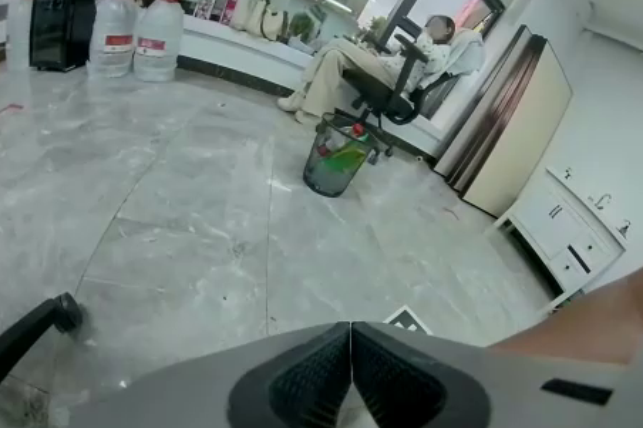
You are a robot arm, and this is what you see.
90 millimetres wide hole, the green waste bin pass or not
No
